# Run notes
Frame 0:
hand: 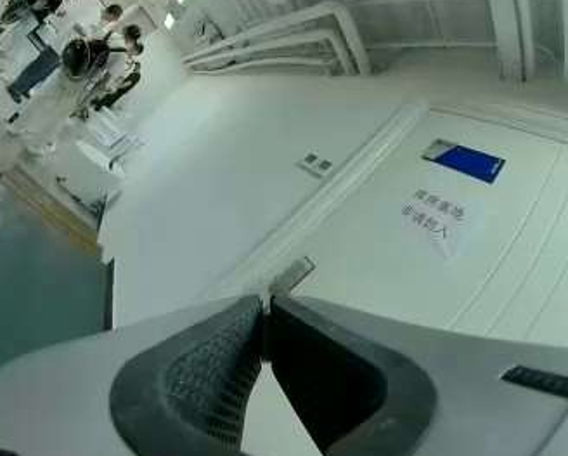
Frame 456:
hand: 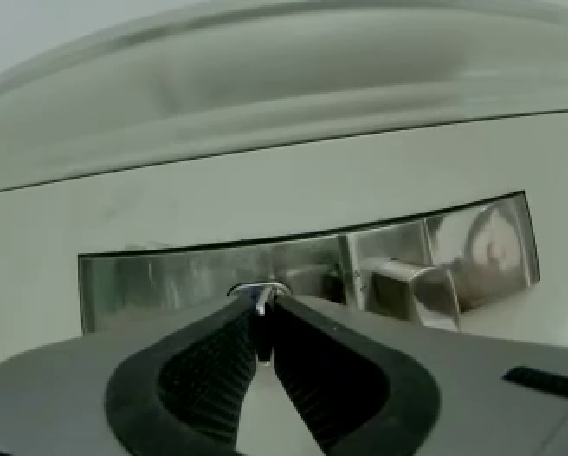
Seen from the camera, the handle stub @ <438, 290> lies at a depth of 0.10 metres.
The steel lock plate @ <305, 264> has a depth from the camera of 0.16 metres.
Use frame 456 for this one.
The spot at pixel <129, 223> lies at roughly 0.16 metres from the camera.
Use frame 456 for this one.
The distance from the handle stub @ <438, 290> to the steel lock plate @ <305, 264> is 0.07 metres.
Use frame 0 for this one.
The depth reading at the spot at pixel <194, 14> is 3.08 metres.
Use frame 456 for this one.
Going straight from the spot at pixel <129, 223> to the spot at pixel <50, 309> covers 0.10 metres.
